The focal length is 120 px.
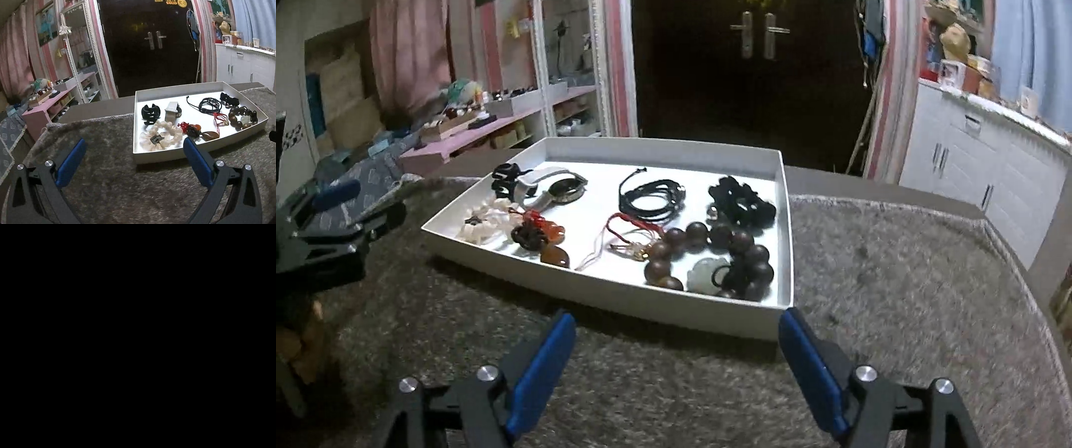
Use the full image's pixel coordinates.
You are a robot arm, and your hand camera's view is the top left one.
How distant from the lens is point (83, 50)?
4.589 feet

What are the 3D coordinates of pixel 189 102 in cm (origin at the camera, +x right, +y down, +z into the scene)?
(15.5, -2.8, 33.1)

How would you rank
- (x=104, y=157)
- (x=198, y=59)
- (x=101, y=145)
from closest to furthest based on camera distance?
1. (x=104, y=157)
2. (x=101, y=145)
3. (x=198, y=59)

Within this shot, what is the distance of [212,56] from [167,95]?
4.961ft

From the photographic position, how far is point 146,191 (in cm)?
14.5

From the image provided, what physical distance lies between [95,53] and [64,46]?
0.489m

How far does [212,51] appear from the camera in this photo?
1.251 meters

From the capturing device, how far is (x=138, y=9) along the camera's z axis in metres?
1.226

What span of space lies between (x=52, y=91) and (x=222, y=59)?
7.161 feet

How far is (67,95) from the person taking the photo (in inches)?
51.54

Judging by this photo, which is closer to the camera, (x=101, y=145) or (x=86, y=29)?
(x=101, y=145)

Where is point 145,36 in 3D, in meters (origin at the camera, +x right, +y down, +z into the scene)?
(0.116, -1.076, 1.457)

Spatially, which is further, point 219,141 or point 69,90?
point 69,90

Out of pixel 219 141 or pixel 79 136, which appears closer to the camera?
pixel 219 141

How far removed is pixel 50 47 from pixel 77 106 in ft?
4.959

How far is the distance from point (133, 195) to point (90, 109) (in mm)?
336

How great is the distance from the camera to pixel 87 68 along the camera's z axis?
1.736 m

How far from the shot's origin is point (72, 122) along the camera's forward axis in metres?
0.319

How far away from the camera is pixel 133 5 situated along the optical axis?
3.898ft

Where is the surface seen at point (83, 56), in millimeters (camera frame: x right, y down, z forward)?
(-817, -831, 1482)

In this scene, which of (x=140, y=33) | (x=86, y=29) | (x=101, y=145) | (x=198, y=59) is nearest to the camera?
(x=101, y=145)

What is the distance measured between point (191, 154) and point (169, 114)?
0.156 meters

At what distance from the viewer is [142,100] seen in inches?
14.98
